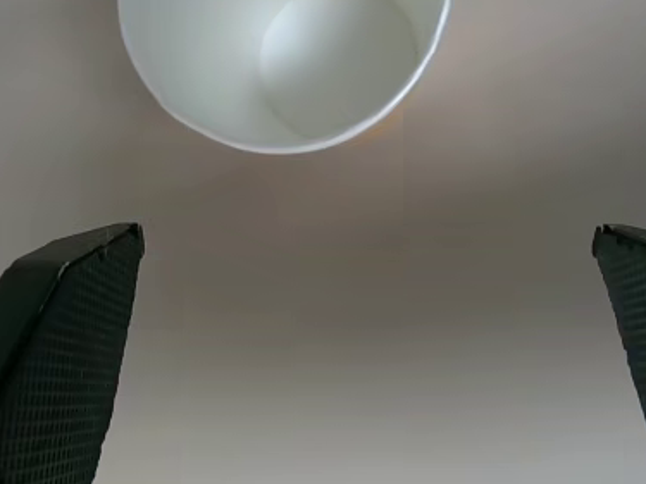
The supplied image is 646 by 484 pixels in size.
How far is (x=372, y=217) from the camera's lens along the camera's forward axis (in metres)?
0.211

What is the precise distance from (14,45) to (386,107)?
17.3 cm

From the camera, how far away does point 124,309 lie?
0.315 feet

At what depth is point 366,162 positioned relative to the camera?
214 millimetres

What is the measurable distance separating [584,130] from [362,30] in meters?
0.072

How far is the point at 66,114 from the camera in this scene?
24.0 centimetres

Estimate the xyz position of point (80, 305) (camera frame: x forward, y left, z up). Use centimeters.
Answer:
(7.7, 2.8, -0.7)

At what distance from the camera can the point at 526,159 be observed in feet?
0.660

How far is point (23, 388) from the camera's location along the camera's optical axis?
6.3 cm

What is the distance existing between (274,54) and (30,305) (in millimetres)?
156

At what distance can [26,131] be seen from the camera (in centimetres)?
24.5

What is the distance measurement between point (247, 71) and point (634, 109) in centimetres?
11.3

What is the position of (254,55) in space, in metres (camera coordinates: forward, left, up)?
(0.207, 0.021, 0.058)

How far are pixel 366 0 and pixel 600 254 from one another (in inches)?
4.95

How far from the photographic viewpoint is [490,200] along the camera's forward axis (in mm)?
203

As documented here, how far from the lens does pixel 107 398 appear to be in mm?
88

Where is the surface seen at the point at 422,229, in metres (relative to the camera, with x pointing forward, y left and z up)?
(0.207, -0.030, 0.004)
